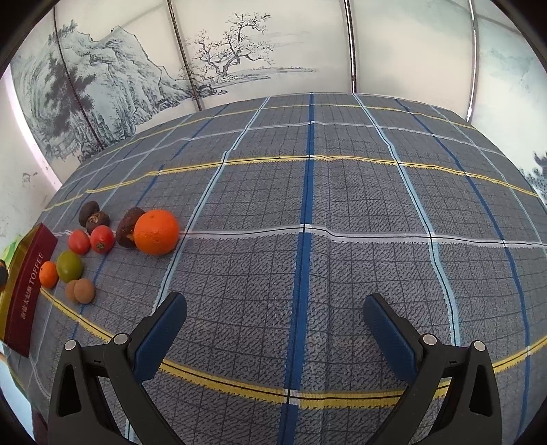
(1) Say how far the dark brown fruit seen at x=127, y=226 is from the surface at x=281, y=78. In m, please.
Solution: 0.576 meters
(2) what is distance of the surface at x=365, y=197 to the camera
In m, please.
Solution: 0.171 meters
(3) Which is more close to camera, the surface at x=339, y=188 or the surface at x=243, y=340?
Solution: the surface at x=243, y=340
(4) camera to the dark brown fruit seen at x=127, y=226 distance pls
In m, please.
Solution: 0.160 meters
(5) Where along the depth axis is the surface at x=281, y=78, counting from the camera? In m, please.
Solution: 0.494 meters
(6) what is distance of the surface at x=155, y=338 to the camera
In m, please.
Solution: 0.068 meters
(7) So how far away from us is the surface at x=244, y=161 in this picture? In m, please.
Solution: 0.239 meters
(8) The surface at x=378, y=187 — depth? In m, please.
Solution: 0.177 meters
